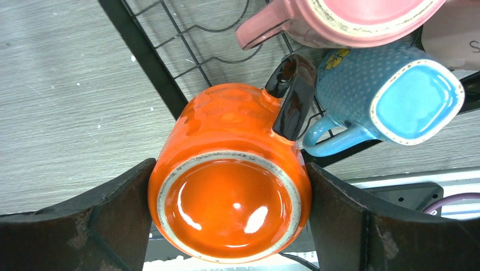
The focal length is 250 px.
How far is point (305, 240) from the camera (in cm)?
34.4
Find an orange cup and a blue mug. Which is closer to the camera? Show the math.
Orange cup: pixel (230, 189), depth ~ 11.3 cm
Blue mug: pixel (390, 95), depth ~ 15.0 cm
Comparison: 11.3 < 15.0
Closer to the camera: orange cup
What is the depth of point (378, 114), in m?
0.155
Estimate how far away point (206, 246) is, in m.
0.121
